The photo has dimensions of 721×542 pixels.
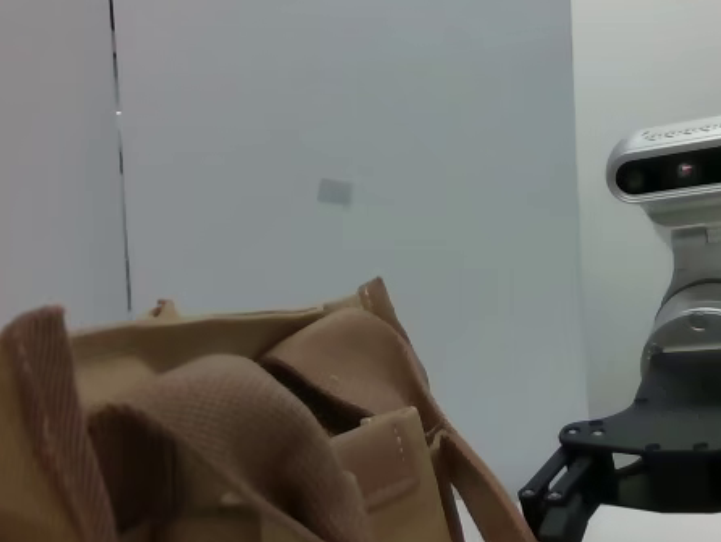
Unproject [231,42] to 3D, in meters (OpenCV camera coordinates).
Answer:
(-0.119, -0.211, 0.904)

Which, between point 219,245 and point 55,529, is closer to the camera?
point 55,529

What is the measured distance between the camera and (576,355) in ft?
2.83

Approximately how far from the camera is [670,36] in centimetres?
194.6

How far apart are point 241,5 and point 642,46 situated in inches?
49.78

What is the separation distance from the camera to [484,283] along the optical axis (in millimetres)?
867

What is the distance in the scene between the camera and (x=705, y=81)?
1935mm

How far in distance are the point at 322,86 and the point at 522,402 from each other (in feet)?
1.09

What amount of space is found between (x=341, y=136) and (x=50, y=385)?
0.71m

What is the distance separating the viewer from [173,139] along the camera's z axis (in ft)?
3.02

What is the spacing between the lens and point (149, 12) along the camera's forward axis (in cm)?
92.1

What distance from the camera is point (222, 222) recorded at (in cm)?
90.6

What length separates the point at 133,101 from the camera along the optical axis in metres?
0.93

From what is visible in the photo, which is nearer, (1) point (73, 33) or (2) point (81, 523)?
(2) point (81, 523)

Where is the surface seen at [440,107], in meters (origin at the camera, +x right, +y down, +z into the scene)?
(0.070, -0.144, 0.867)

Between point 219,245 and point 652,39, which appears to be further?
point 652,39

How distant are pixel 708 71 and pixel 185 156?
1346mm
